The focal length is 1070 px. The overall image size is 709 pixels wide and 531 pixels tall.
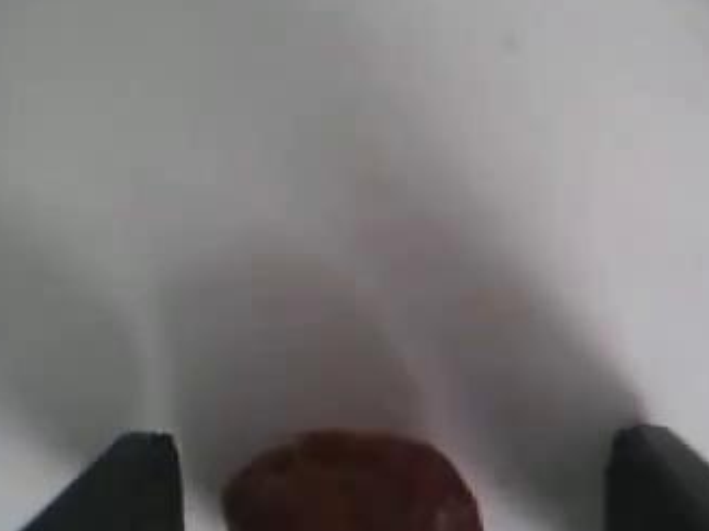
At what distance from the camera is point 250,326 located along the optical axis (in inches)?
5.17

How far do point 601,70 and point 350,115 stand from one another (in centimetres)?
2.9

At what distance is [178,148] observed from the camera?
127 millimetres

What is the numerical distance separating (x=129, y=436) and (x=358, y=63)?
4.9 cm

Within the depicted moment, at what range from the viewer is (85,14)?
0.125 metres

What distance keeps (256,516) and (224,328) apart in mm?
25

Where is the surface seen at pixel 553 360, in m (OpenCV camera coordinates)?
(0.024, 0.011, 0.128)

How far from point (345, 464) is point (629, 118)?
50 mm

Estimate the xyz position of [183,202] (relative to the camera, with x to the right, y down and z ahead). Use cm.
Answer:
(-2.1, -0.8, 12.9)

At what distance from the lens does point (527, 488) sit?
0.132 metres

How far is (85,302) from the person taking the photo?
133 millimetres

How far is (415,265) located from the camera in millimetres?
127

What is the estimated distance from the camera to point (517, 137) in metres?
0.122

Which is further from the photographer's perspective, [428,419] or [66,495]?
[428,419]

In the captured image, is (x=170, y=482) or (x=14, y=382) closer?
(x=170, y=482)

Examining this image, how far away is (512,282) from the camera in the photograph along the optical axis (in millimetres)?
126

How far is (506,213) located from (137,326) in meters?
0.047

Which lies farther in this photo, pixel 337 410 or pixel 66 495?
pixel 337 410

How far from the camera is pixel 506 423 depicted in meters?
0.130

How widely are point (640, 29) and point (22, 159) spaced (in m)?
0.074

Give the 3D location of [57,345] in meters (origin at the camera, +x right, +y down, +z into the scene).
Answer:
(-0.037, 0.010, 0.135)
